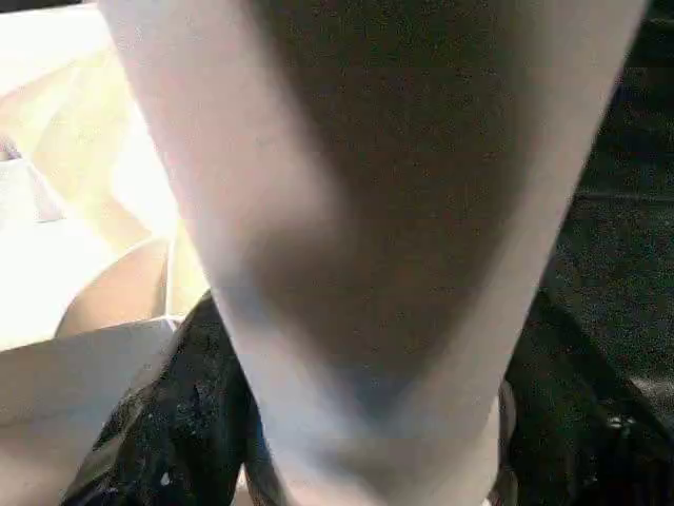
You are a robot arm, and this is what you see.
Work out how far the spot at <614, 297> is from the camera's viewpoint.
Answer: I'd estimate 17.5 centimeters.
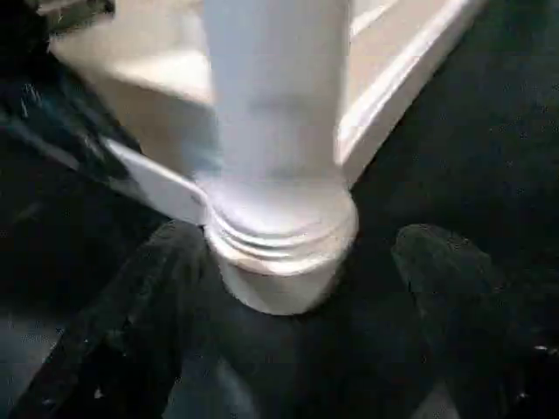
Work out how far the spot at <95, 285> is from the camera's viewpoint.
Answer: I'd estimate 15.9 centimeters.
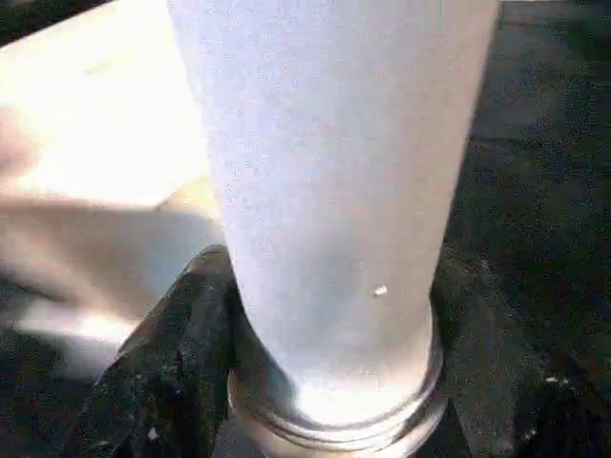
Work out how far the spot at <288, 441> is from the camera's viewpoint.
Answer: I'd estimate 8.4 centimeters.
